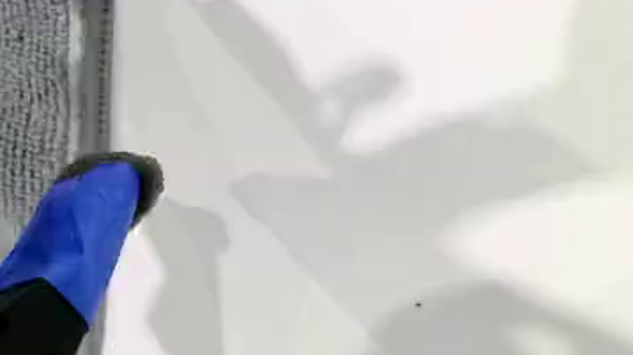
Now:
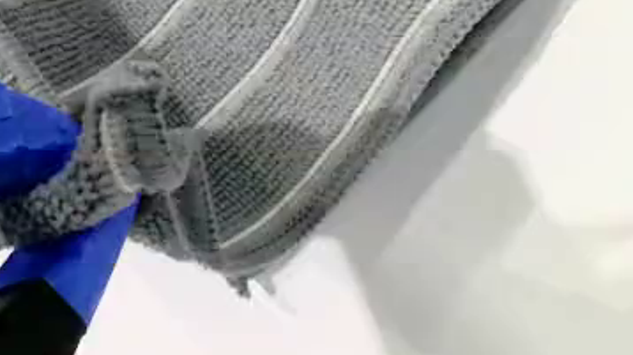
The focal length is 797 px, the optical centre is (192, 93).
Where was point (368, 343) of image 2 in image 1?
out of view
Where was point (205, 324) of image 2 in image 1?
out of view
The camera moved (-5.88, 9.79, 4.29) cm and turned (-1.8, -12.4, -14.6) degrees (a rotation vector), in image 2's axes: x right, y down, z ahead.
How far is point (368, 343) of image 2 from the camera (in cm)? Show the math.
Match in image 1: out of view, so can't triangulate
Depth ≈ 20.2 cm
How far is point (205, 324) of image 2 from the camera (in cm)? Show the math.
Match in image 1: out of view, so can't triangulate
Depth ≈ 23.1 cm
